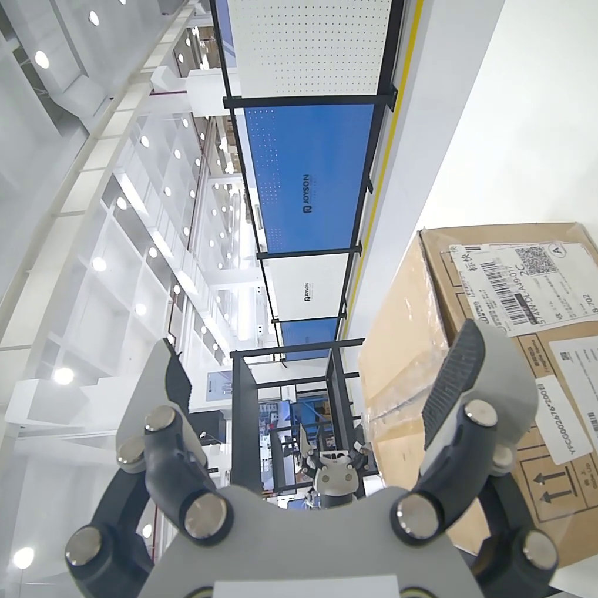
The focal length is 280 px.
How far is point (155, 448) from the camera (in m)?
0.07
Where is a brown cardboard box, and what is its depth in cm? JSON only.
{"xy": [426, 306], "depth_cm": 23.9}
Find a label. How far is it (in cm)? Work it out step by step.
Location: (561, 432)
Endpoints: (538, 379), (574, 458)
Size in pixels = sqrt((574 - 538)^2 + (458 - 379)^2) = 87 px
Physical size: about 5.1 cm
Distance from the camera = focal length * physical size / size in pixels = 280 * 5.1 / 87 = 16.4 cm
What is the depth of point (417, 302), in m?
0.26
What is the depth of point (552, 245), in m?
0.25
